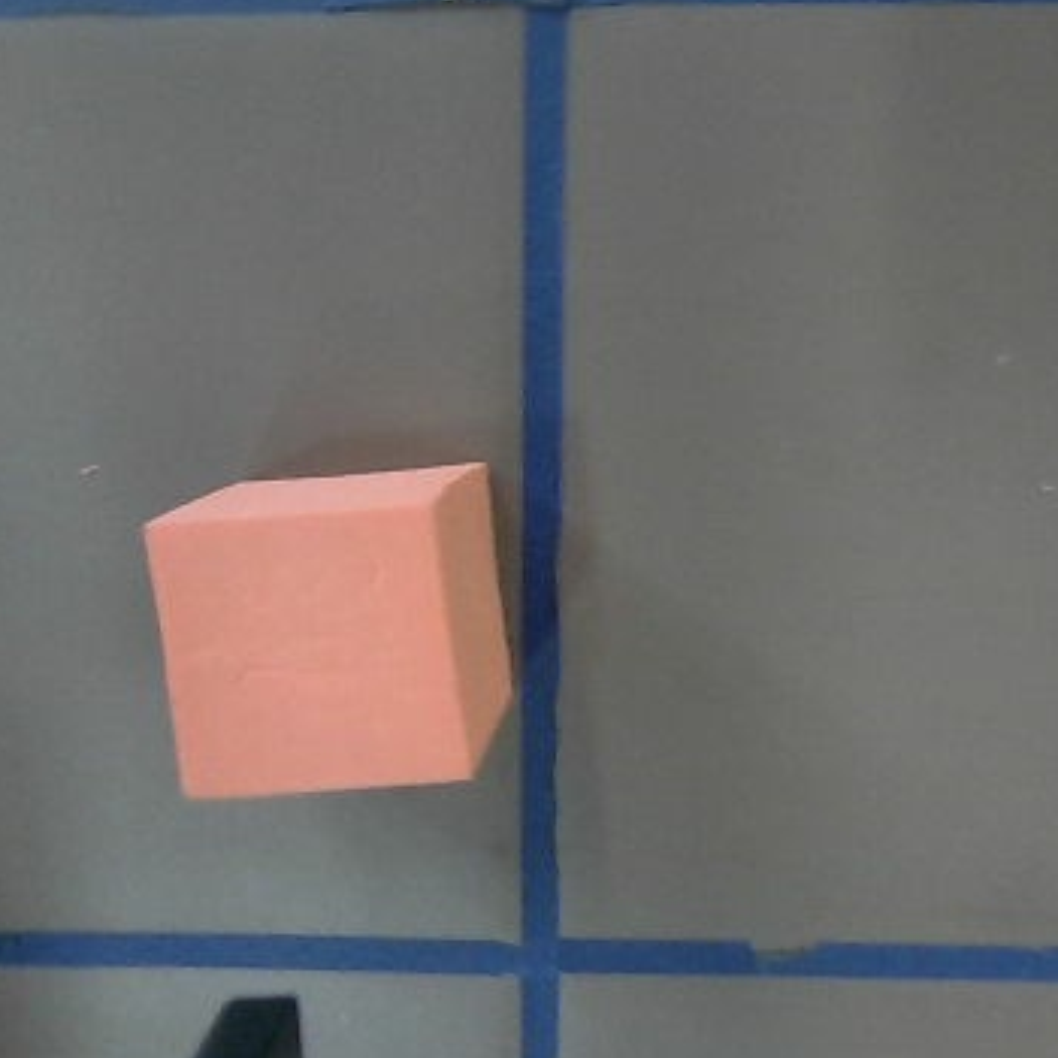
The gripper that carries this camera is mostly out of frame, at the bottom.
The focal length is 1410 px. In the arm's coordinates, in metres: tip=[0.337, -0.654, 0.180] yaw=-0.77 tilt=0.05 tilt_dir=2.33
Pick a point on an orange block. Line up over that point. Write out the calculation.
Orange block: at (331, 609)
Going straight down, the gripper lands at: (704, 662)
Gap right in the image ≈ -0.076 m
Gap up in the image ≈ 0.027 m
Image right, in the arm's axes = (cos(yaw), sin(yaw)) = (cos(-0.77), sin(-0.77)) = (0.718, -0.696)
Image up, in the arm's axes = (-sin(yaw), cos(yaw)) = (0.696, 0.718)
Move = gap right × image right + gap up × image up = -0.076 × (0.718, -0.696) + 0.027 × (0.696, 0.718) = (-0.036, 0.072) m
Target = tip + move = (0.337, -0.654) + (-0.036, 0.072) = (0.301, -0.582) m
Distance to move = √((-0.036)² + 0.072²) = 0.080 m
Lined up to begin with (within 0.02 m)? 0.080 ≥ 0.02, so no
